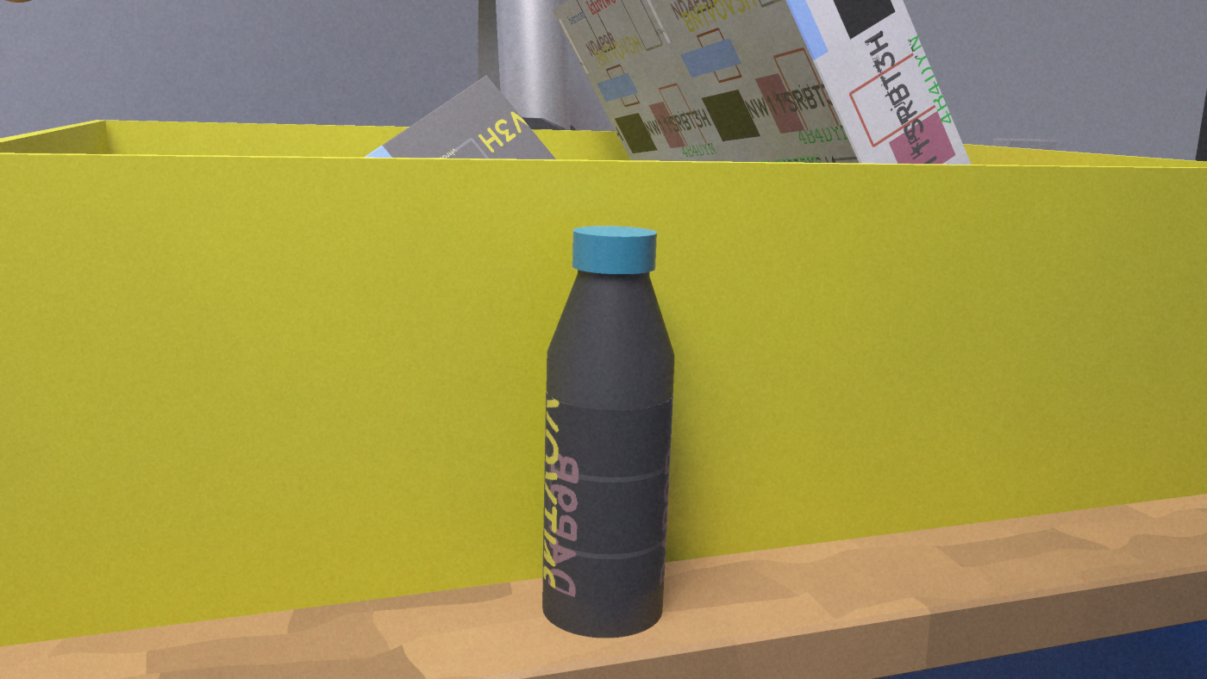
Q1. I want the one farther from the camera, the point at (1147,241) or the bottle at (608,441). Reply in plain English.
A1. In terms of distance to the camera, between the point at (1147,241) and the bottle at (608,441) the larger belongs to the point at (1147,241).

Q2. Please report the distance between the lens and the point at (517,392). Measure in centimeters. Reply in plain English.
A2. The distance from the camera to the point at (517,392) comes out to 39.6 cm.

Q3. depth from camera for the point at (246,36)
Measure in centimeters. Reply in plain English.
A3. The point at (246,36) is at a depth of 401.2 cm.

